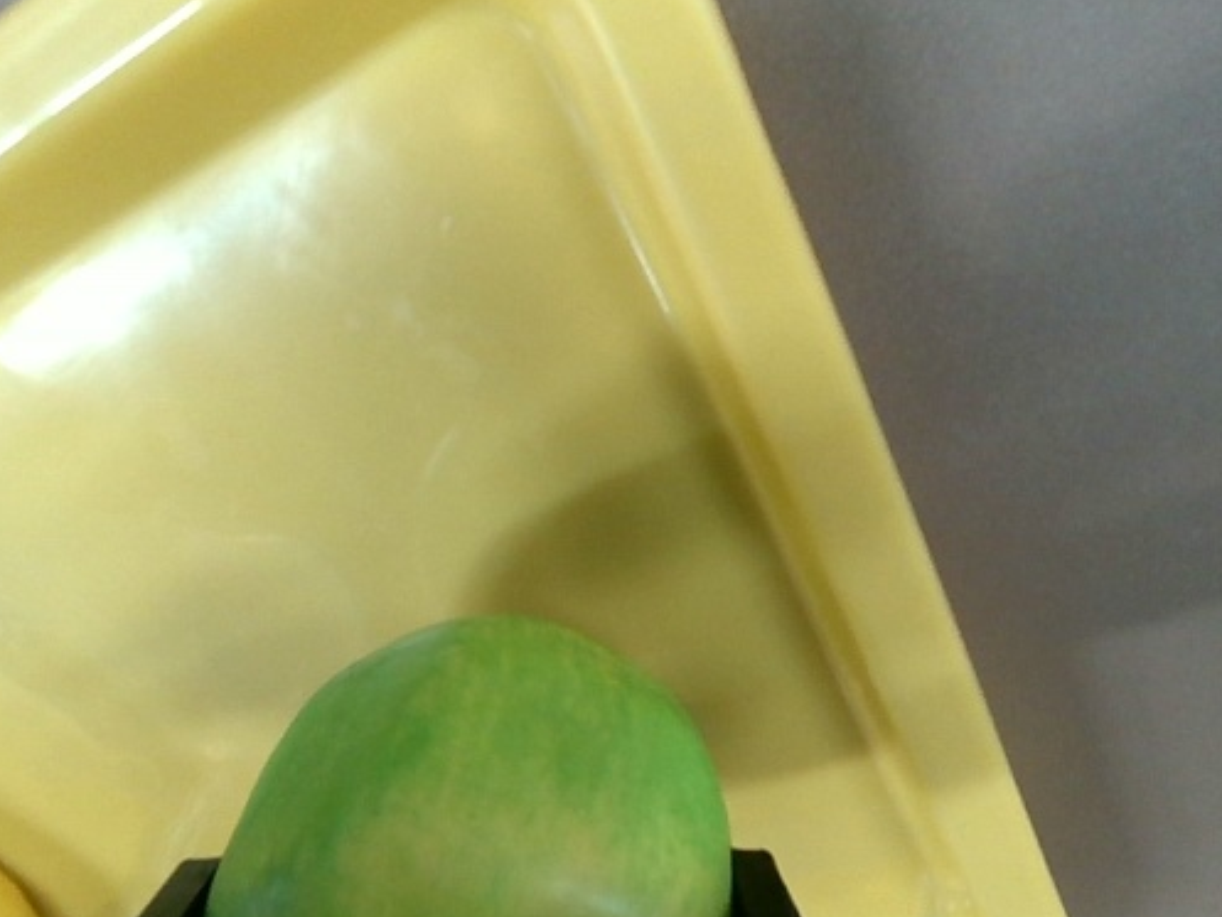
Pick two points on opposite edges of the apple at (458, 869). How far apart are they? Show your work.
Physical span ≈ 7.0 cm
Opposite edges: (220, 869), (731, 869)
Apparent span = 731 - 220 = 511 px
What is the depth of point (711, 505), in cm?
17.0
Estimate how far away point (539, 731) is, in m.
0.128
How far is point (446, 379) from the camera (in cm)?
16.8
